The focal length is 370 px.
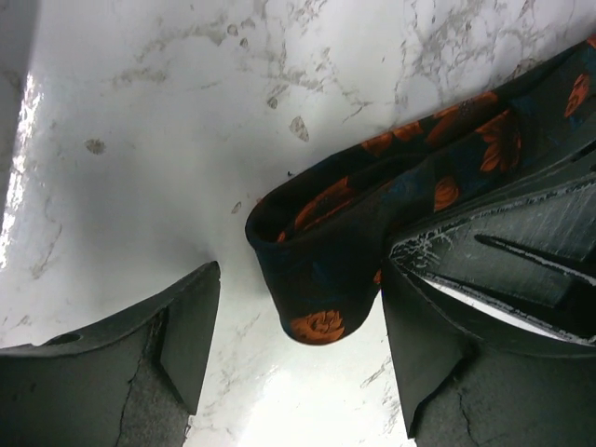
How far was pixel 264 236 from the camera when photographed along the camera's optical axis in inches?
5.85

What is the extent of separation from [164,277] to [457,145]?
0.470 feet

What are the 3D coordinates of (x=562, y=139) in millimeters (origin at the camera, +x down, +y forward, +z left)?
(-47, 199, -142)

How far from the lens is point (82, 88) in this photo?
0.11m

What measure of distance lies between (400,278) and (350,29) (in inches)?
3.95

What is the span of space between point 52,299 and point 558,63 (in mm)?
258

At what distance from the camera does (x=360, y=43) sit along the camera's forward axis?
149mm

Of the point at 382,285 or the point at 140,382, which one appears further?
the point at 382,285

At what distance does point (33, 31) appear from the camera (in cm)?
10.3

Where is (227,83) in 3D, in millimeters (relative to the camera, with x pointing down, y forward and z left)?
(-51, 131, 27)

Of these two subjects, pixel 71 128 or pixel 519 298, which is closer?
pixel 71 128

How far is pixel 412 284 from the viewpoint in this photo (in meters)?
0.11

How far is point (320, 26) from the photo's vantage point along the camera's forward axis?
14.0cm

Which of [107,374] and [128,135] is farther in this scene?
[128,135]

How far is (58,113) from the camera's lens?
11.2 centimetres

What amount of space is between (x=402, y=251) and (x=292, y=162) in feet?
0.19

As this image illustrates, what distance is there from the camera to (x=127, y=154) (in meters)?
0.12

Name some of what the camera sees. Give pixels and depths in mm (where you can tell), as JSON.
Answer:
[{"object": "tie", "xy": [358, 199]}, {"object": "table", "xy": [187, 130], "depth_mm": 130}]
